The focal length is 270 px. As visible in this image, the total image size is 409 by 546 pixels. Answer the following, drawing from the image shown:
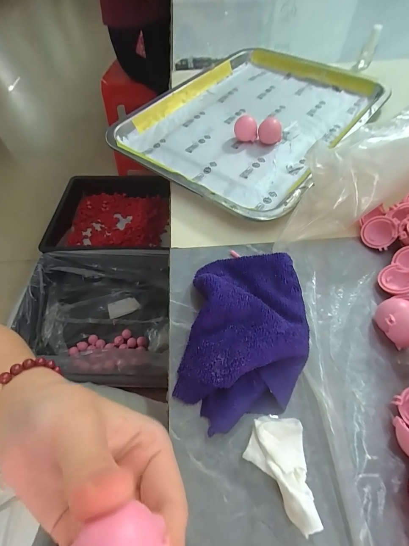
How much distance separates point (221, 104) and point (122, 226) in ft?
2.616

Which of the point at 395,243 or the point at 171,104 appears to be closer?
the point at 395,243

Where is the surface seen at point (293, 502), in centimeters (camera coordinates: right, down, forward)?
(5.0, 12.7, 15.2)

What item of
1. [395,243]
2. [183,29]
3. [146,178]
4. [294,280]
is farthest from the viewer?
[146,178]

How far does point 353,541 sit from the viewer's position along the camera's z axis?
0.154 m

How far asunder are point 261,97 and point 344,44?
34.03 inches

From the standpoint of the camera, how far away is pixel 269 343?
18.8cm

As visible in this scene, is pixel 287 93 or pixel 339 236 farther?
pixel 287 93

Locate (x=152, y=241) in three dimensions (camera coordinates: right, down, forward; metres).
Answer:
(-0.211, -0.125, 1.101)

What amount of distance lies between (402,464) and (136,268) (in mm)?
838

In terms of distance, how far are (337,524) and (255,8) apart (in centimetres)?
111.9

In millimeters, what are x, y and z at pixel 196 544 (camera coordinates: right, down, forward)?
(-5, 155, 156)

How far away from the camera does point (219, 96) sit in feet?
1.394

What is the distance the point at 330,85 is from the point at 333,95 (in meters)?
0.023

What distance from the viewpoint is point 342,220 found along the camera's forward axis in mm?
253

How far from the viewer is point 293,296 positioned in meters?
0.219

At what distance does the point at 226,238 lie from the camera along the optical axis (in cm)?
27.7

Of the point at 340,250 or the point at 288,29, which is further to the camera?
the point at 288,29

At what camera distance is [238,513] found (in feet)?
0.533

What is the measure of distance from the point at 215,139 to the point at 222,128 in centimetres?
2.5

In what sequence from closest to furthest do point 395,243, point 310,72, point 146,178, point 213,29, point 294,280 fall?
point 294,280 → point 395,243 → point 310,72 → point 213,29 → point 146,178

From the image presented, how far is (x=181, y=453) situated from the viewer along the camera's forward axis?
0.588ft

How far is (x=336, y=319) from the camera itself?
0.225 meters
